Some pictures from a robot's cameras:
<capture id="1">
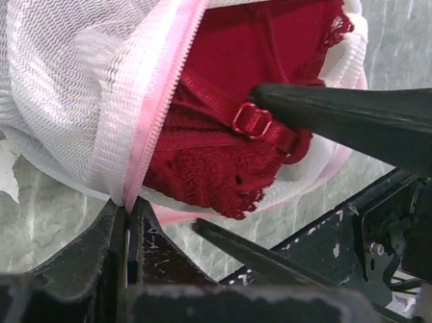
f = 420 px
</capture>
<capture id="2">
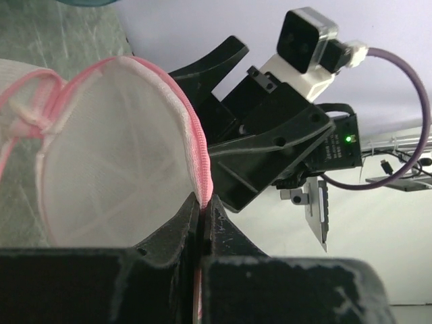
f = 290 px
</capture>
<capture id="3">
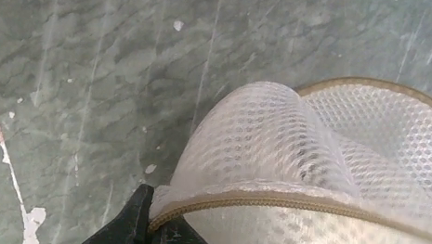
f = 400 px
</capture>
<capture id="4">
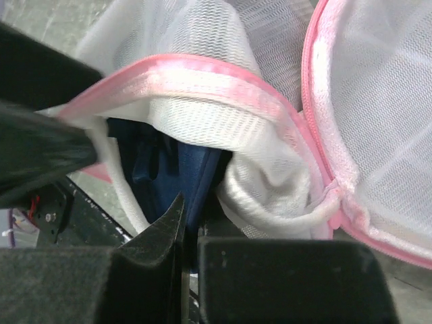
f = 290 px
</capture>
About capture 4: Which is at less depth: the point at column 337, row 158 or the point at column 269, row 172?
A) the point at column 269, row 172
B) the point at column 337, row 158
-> A
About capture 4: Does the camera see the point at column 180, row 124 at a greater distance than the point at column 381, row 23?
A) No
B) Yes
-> A
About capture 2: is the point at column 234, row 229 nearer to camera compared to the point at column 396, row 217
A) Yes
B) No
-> A
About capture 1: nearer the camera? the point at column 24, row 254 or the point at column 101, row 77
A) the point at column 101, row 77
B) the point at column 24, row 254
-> A
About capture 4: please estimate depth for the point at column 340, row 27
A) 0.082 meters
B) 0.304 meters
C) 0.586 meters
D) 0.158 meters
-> D
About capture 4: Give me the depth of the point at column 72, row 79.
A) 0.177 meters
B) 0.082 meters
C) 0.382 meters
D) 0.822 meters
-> A
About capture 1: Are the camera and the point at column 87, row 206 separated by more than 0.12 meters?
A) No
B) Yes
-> B
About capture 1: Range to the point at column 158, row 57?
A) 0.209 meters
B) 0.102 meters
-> B
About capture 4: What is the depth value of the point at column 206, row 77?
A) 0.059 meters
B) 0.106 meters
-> B
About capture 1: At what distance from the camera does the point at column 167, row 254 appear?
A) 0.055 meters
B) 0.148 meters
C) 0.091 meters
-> C
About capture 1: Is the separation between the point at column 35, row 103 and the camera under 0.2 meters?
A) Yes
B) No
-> A
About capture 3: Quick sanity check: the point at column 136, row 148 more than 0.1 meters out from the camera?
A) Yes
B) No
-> A
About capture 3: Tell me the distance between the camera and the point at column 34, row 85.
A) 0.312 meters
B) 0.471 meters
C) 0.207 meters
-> C
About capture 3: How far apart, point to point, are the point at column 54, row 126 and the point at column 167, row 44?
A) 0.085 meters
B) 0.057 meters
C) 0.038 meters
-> A
